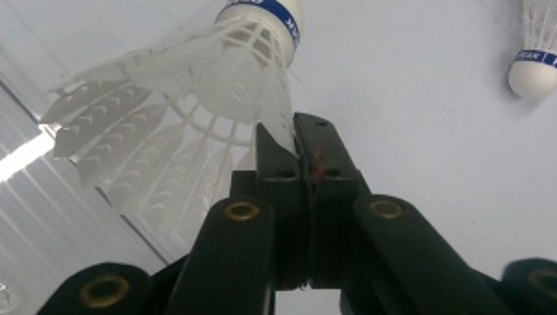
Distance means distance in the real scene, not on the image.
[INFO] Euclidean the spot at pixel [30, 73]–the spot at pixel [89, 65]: 2.9 centimetres
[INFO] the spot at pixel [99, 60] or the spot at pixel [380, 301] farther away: The spot at pixel [99, 60]
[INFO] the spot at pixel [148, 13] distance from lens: 21.6 centimetres
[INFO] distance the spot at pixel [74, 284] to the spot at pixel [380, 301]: 4.9 centimetres
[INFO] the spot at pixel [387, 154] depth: 22.8 centimetres
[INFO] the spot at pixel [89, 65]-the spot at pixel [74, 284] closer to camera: The spot at pixel [74, 284]
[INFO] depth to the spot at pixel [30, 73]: 20.1 centimetres
